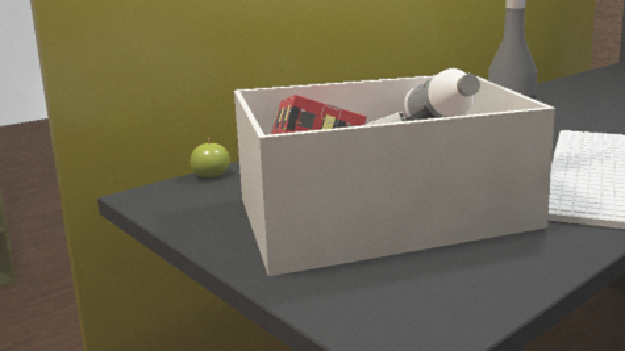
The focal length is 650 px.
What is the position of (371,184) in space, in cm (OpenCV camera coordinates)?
(7.2, 1.1, 78.3)

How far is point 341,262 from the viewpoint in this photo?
2.649 feet

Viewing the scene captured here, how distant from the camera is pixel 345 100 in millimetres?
1009

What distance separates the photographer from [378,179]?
0.782m

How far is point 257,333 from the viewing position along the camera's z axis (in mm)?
1505

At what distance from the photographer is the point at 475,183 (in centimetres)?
81.4

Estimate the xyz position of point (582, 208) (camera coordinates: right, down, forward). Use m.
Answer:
(0.378, 0.049, 0.873)

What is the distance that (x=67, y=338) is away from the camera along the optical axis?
228.1cm

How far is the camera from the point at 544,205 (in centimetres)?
84.9

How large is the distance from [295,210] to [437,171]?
0.592 feet

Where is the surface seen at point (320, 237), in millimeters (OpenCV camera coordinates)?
(11, 73, 790)

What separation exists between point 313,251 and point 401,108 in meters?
0.340

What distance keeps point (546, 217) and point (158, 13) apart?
2.479ft

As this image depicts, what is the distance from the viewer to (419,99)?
0.952 meters

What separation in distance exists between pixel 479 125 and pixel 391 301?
0.244 m

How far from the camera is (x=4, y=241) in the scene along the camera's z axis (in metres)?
2.633
